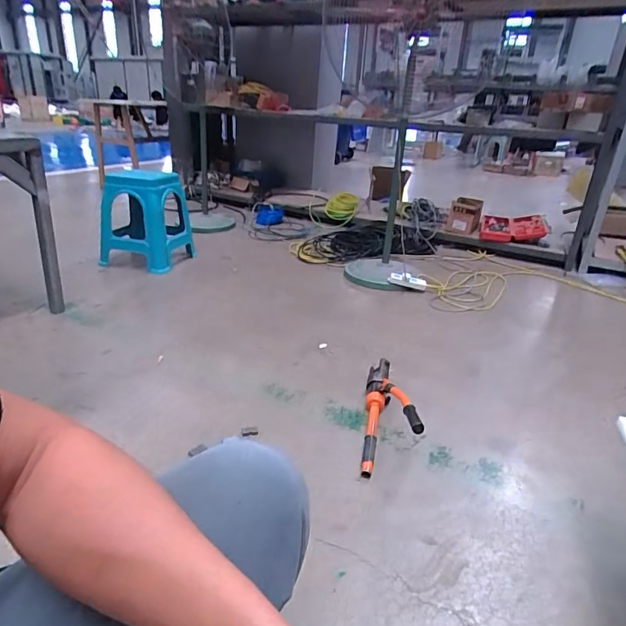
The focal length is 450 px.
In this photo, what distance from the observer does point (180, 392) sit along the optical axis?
1326 millimetres

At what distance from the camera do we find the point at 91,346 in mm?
1505

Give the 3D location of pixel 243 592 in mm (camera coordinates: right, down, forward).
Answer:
(-44, 176, 287)

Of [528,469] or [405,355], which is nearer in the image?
[528,469]

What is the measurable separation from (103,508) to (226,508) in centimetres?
10.2

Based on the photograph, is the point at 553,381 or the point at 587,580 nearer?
the point at 587,580

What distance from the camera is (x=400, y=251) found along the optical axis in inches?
99.25

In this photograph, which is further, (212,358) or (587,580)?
(212,358)

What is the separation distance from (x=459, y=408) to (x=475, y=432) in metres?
0.098

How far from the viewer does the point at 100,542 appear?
11.85 inches

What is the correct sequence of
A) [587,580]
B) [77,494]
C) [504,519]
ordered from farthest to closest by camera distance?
[504,519]
[587,580]
[77,494]

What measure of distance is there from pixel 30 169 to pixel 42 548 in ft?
4.858

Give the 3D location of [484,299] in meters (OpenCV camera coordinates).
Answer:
(0.773, -0.059, 2.053)

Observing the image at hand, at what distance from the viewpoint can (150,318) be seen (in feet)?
5.743

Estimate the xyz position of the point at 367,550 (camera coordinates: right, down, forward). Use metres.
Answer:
(0.107, 0.464, 0.889)

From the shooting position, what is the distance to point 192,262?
92.36 inches

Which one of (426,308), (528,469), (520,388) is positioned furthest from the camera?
(426,308)

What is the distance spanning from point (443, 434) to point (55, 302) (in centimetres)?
141.8

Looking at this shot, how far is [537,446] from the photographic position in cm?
119.8

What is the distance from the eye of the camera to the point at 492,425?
127.9 cm

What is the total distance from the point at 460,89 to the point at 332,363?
187.6 centimetres

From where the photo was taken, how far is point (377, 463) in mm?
1109

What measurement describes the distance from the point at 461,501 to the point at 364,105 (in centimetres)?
232.6
